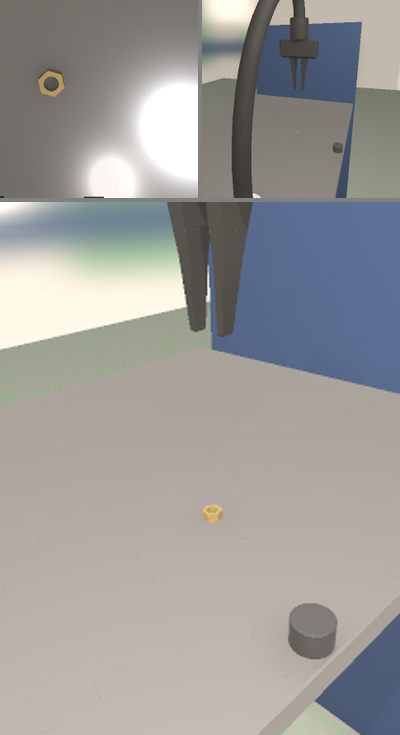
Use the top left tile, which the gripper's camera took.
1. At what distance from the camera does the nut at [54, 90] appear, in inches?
approx. 12.4 inches
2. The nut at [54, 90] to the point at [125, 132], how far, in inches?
approx. 2.8 inches
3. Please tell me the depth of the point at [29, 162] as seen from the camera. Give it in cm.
approx. 34.1 centimeters
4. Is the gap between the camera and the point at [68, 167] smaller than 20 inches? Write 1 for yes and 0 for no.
1
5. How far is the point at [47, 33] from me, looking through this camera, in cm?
approx. 31.1 centimeters
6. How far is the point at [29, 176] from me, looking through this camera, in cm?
approx. 34.5 centimeters
